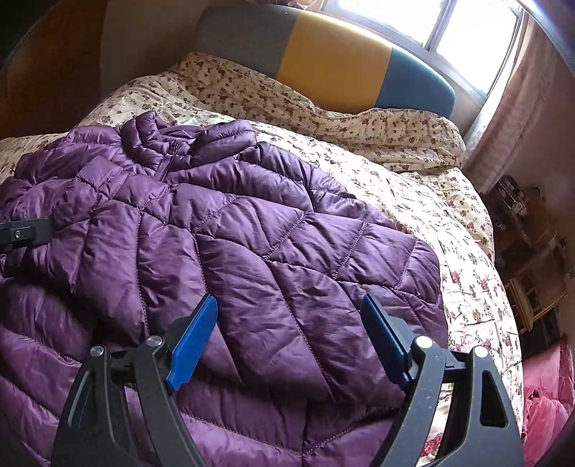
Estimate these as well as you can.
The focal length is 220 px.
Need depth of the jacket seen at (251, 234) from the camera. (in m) 0.160m
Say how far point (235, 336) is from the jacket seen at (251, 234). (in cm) 7.5cm
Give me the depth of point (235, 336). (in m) 0.113m
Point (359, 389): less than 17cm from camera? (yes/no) yes
